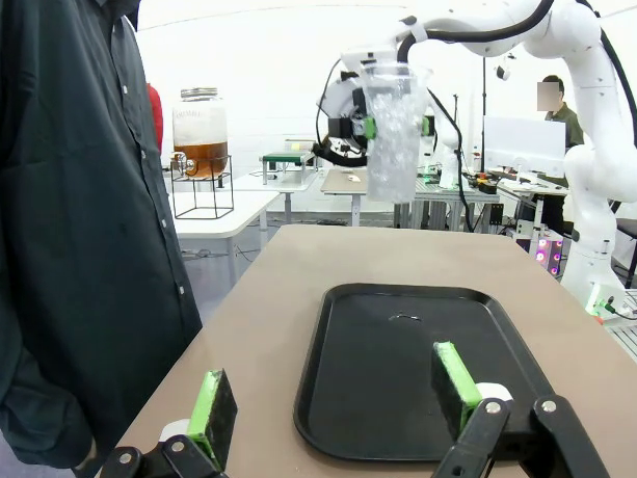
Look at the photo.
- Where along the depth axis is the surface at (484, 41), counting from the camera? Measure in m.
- 0.545 m.
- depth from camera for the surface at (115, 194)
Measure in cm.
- 37.3 cm.
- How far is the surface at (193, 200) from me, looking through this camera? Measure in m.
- 1.144 m.
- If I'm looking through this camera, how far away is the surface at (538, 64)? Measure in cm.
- 311.6 cm.
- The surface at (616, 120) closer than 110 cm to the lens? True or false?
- True.
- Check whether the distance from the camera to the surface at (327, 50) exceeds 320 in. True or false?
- False.
